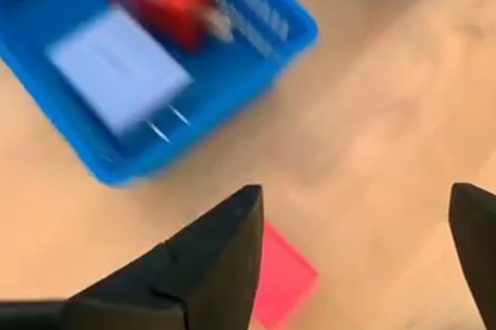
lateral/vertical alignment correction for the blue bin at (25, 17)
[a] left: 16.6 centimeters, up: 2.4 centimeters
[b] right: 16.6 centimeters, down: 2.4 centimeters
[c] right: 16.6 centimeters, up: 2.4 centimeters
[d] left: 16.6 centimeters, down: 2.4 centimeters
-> [a] left: 16.6 centimeters, up: 2.4 centimeters
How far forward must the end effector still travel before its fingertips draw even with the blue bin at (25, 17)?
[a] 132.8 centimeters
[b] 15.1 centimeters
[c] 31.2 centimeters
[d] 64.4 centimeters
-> [b] 15.1 centimeters
